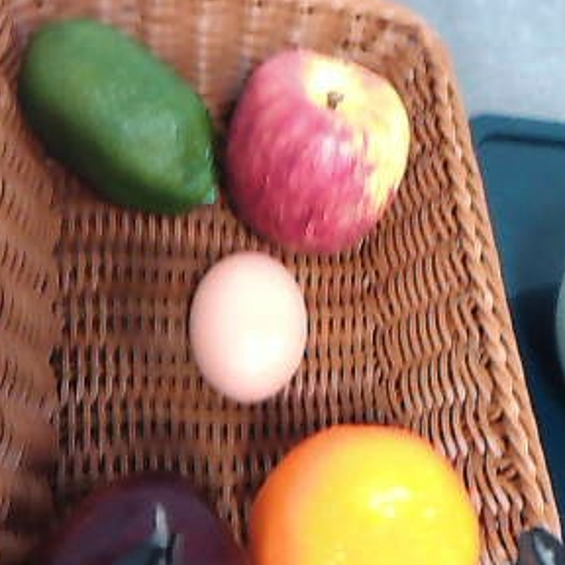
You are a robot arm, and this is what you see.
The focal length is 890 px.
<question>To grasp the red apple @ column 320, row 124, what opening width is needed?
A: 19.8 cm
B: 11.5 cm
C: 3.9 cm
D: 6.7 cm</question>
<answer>D</answer>
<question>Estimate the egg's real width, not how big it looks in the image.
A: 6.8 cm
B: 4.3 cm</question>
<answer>B</answer>
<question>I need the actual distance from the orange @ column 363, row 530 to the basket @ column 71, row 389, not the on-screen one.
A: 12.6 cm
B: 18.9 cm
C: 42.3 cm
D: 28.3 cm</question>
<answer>A</answer>
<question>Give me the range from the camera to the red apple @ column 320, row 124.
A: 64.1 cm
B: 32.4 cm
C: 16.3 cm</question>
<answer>B</answer>
